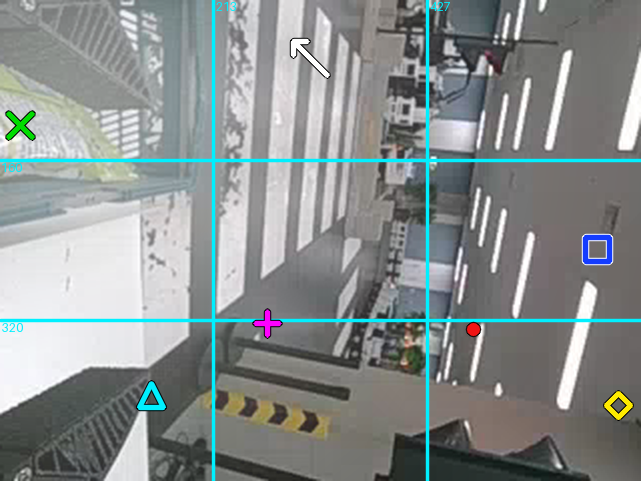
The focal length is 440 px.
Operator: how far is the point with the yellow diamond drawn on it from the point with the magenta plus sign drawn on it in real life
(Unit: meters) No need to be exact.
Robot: 2.7
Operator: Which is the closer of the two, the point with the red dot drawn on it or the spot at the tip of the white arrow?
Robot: spot at the tip of the white arrow
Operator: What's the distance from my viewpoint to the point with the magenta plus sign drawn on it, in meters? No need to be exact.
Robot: 3.7
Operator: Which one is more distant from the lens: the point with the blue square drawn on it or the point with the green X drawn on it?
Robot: point with the blue square drawn on it
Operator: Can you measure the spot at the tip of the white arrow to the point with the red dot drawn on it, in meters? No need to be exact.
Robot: 7.7
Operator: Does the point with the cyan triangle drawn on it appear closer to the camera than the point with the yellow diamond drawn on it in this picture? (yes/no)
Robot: yes
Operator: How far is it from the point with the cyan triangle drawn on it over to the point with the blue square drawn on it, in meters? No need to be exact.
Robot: 3.7
